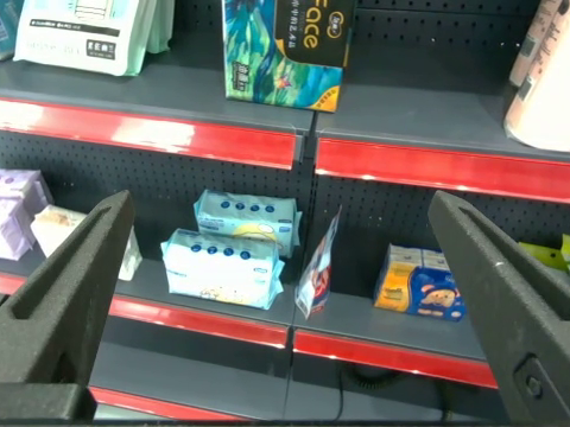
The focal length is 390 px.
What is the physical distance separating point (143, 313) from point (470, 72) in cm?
67.9

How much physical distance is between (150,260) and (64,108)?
1.420 ft

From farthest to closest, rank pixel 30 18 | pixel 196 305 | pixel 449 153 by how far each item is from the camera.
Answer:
1. pixel 196 305
2. pixel 30 18
3. pixel 449 153

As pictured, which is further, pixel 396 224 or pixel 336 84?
pixel 396 224

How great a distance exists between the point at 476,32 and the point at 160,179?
0.632 meters

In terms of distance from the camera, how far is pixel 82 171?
0.849m

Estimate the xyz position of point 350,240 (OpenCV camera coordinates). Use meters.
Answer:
(0.141, 0.059, 0.867)

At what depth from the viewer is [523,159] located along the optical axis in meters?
0.418

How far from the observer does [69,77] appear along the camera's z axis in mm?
499

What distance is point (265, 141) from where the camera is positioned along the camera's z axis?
43.7 cm

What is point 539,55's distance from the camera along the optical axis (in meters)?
0.412

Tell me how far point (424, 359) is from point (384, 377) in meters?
0.381

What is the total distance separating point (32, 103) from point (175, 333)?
79.4 centimetres

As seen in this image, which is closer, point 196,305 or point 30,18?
point 30,18

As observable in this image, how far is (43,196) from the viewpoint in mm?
852

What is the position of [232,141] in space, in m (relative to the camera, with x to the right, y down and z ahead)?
(-0.061, -0.081, 0.440)

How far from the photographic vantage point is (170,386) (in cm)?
98.9

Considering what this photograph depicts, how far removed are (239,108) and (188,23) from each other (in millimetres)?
294

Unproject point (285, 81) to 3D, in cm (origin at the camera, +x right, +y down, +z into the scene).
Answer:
(-0.1, -15.2, 45.2)

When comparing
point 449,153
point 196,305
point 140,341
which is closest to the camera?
point 449,153

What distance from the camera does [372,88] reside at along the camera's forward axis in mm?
527

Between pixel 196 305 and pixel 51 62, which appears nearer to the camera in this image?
pixel 51 62

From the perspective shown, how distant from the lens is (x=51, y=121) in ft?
1.504
